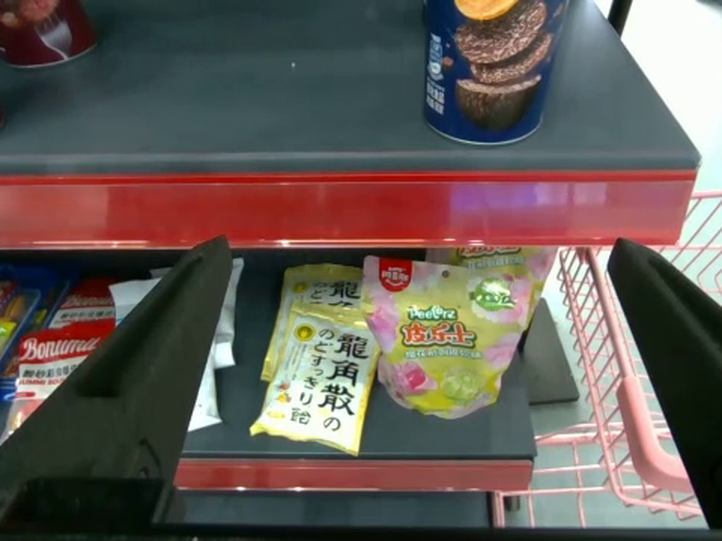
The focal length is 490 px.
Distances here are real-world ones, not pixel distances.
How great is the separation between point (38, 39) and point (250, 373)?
42.9cm

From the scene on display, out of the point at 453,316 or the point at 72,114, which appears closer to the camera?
the point at 72,114

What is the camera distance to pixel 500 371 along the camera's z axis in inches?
21.16

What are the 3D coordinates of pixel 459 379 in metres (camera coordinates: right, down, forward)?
(0.109, 0.122, 0.547)

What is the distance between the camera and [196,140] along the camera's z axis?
10.75 inches

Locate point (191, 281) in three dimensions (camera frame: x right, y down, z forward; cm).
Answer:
(-3.5, 0.2, 10.4)

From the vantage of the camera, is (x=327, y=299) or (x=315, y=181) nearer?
(x=315, y=181)

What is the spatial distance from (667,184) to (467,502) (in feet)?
2.628

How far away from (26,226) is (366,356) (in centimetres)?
42.1

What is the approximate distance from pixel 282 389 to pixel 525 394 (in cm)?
29.8

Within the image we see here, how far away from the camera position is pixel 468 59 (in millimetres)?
226

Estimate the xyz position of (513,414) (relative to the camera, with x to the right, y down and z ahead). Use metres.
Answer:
(0.183, 0.173, 0.587)

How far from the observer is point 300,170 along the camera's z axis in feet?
0.836

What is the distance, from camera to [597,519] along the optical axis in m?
0.962

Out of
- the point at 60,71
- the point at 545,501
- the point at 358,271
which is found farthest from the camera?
the point at 545,501

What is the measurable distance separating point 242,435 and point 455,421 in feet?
0.831

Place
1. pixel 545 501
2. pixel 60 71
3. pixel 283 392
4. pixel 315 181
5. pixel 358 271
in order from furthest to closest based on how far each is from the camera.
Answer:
pixel 545 501 → pixel 358 271 → pixel 283 392 → pixel 60 71 → pixel 315 181

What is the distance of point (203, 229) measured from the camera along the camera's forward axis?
268 millimetres

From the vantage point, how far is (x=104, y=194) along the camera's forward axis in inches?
10.50

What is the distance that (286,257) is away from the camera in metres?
0.746

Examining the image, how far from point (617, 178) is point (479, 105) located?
0.256 feet

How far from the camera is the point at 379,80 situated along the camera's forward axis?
311 mm

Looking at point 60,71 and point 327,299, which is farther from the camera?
point 327,299
